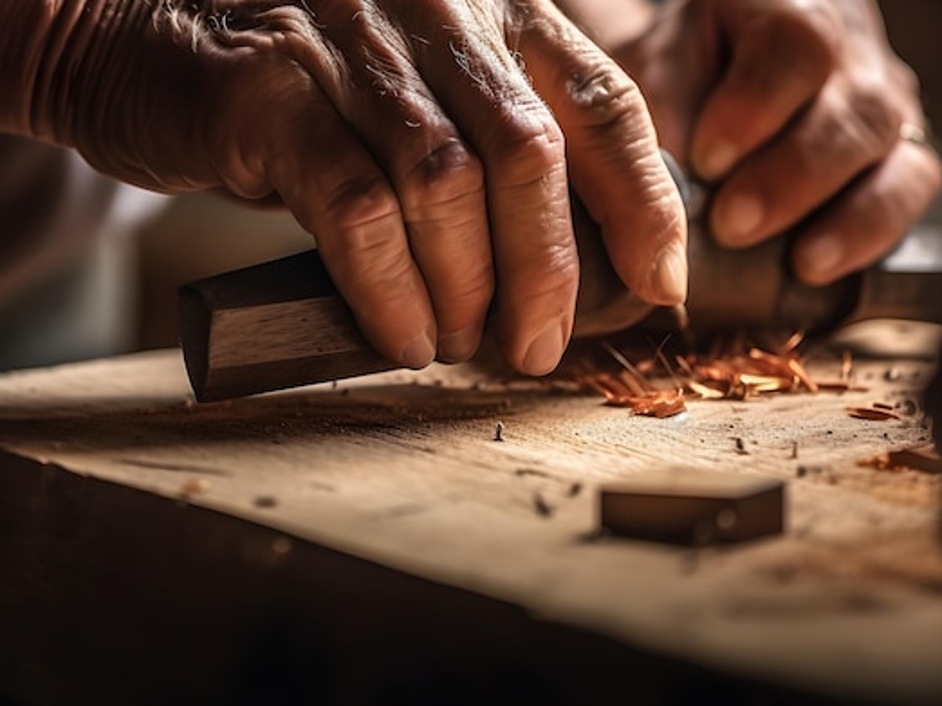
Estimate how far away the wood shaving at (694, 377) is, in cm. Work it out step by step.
Edge pixels: (564, 379), (851, 375)
True span ≈ 6.6 cm
Span in pixels = √((851 − 564)² + (379 − 375)²) = 287 px
Focal length ≈ 3040 px
Distance = focal length × true span ÷ span in pixels = 3040 × 6.6 ÷ 287 = 69.9 cm
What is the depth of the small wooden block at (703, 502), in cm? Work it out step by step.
Edge pixels: (598, 506), (785, 506)
True span ≈ 3.4 cm
Span in pixels = 785 − 598 = 187 px
Distance = focal length × true span ÷ span in pixels = 3040 × 3.4 ÷ 187 = 55.3 cm
